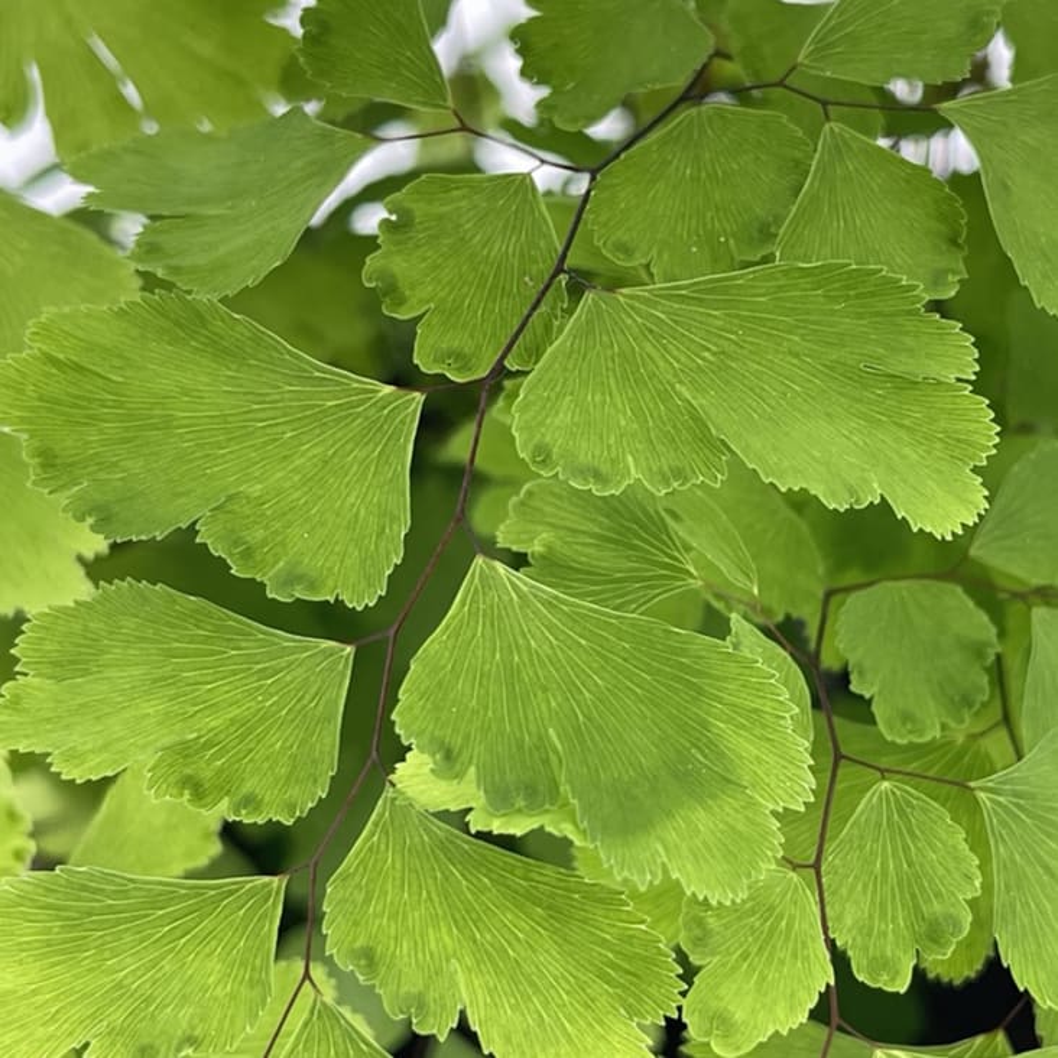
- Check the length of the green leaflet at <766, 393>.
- Approx. 3.0 centimetres.
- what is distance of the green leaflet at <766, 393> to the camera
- Approx. 12.3 centimetres.
